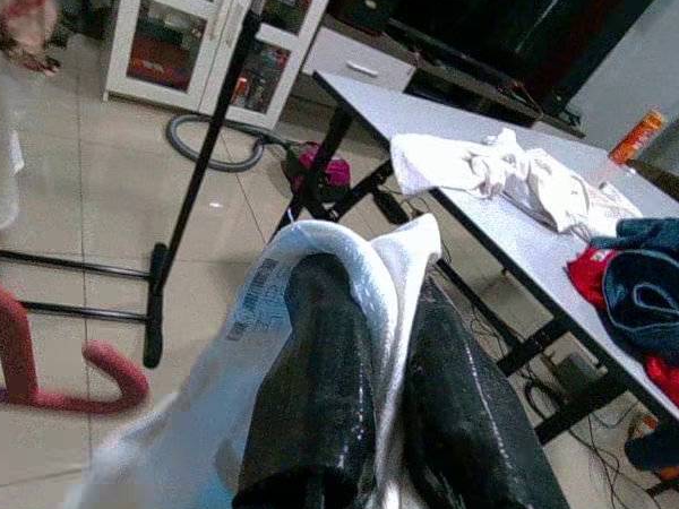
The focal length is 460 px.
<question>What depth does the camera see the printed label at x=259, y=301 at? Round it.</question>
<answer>The printed label at x=259, y=301 sits about 11 cm away.</answer>
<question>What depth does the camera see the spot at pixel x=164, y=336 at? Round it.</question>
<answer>The spot at pixel x=164, y=336 sits about 112 cm away.</answer>
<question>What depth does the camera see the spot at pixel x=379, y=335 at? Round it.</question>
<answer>The spot at pixel x=379, y=335 sits about 7 cm away.</answer>
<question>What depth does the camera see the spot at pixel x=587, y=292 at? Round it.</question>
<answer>The spot at pixel x=587, y=292 sits about 60 cm away.</answer>
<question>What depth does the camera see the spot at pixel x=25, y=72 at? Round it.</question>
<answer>The spot at pixel x=25, y=72 sits about 66 cm away.</answer>
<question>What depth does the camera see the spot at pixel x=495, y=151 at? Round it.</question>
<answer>The spot at pixel x=495, y=151 sits about 79 cm away.</answer>
